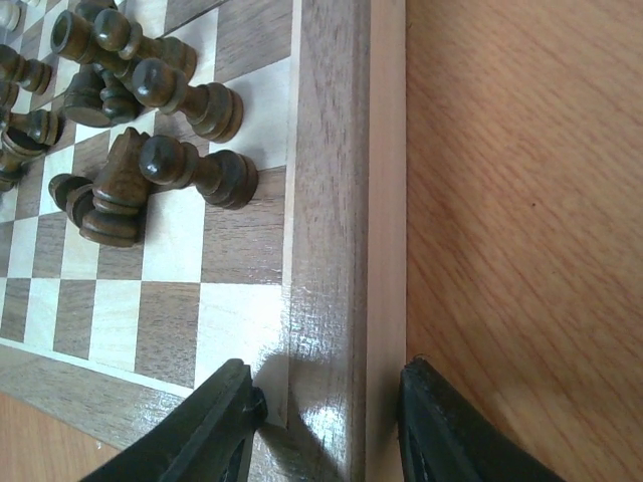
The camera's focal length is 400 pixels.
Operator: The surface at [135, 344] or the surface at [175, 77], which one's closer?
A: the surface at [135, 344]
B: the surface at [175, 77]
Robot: B: the surface at [175, 77]
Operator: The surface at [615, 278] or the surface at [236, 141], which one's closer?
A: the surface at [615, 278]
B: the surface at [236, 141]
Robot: A: the surface at [615, 278]
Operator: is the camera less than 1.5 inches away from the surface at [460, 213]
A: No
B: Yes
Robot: A: No
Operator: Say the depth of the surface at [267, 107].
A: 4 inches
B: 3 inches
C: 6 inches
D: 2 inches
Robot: A: 4 inches
